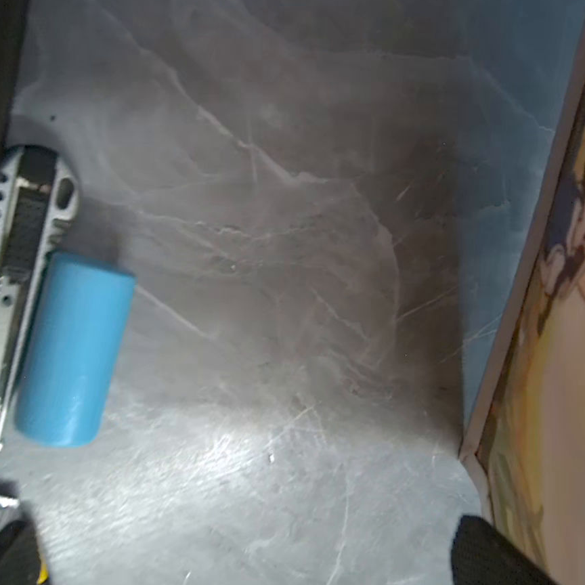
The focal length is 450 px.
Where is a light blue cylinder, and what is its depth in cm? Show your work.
Location: (70, 356)
Edges: (48, 445), (95, 260)
Apparent span = √((95 - 48)² + (445 - 260)²) = 191 px
Physical span ≈ 5.9 cm
Depth = focal length × physical span / apparent span = 450 × 5.9 / 191 = 13.9 cm
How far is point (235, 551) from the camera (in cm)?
22.5
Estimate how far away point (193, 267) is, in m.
0.192
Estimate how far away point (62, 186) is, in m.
0.161
